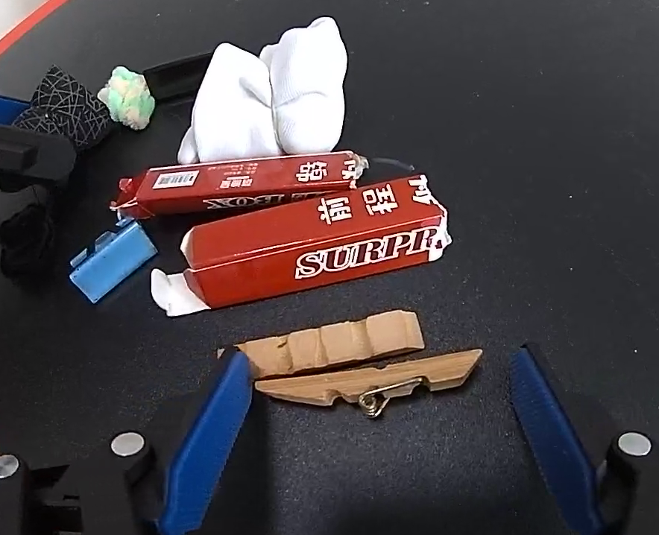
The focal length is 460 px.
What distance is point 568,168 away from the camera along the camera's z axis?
15.1cm

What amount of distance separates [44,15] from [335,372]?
42.3 centimetres

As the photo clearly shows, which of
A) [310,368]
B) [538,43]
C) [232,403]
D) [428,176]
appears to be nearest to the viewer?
[232,403]

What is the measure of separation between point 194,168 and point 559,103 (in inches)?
5.88

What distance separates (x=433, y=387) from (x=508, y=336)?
2.9 centimetres

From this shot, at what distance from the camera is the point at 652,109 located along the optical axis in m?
0.160

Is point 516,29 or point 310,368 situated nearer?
point 310,368

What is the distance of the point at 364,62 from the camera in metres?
0.197

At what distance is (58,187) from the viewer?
186 mm

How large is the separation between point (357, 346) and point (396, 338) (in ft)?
0.037

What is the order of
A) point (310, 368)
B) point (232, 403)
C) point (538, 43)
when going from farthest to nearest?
point (538, 43) → point (310, 368) → point (232, 403)

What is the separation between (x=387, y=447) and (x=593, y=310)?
7.4 centimetres

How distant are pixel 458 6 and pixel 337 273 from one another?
0.176 meters

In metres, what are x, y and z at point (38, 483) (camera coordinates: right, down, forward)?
(-0.059, 0.043, 0.070)

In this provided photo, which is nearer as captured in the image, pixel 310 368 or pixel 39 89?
pixel 310 368

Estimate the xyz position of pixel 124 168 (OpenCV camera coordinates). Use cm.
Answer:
(-9.1, -4.2, 18.4)

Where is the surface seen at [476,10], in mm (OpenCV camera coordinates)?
(77, -139, 211)

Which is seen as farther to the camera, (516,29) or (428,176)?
(516,29)

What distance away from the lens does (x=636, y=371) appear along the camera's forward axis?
0.364 ft

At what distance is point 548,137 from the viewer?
0.523 ft

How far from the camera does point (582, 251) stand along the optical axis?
0.134m

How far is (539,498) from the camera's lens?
0.100 m

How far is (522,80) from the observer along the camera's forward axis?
0.583 feet
